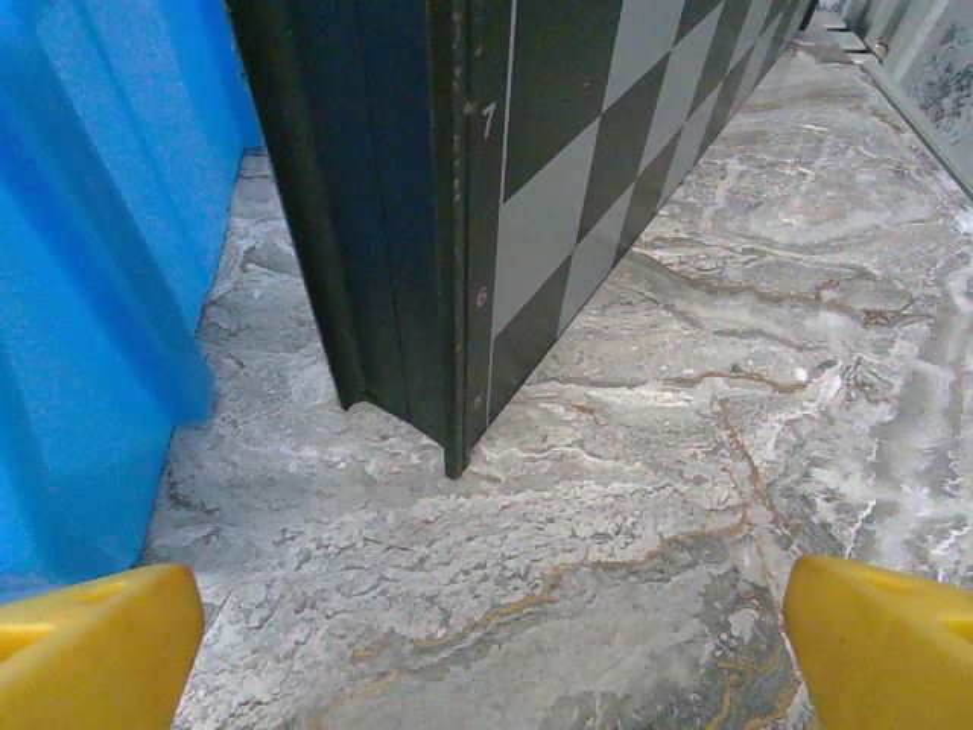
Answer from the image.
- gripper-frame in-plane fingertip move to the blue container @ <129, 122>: Left by 0.090 meters, up by 0.064 meters.
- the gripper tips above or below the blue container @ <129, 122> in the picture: Below.
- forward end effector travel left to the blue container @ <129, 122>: 0.088 meters.
